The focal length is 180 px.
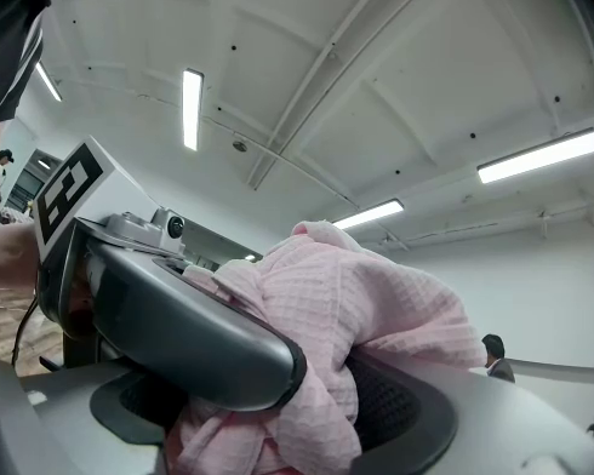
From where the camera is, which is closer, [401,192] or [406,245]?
[401,192]

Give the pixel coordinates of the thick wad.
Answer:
[358,331]

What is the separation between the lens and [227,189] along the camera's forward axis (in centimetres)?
345.5

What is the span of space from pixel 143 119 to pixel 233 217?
8.976 ft

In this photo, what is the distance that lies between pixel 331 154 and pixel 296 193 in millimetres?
1225

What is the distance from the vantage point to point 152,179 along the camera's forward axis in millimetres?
2714

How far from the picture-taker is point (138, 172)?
2593 mm

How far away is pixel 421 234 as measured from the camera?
9.163 feet

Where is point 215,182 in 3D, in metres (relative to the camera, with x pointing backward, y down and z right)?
(-3.346, -1.134, -1.594)

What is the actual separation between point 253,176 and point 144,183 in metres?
2.12

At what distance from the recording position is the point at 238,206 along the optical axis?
352.2 cm

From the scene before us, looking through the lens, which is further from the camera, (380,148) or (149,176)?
(149,176)

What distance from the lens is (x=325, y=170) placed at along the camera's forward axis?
9.422ft

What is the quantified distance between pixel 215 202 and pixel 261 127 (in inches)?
65.31

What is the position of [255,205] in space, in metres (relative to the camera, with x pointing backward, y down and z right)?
(-3.707, -0.677, -0.854)

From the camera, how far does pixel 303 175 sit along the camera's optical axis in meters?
3.10

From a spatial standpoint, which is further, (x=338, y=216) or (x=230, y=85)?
(x=338, y=216)

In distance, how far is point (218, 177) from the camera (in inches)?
133.61
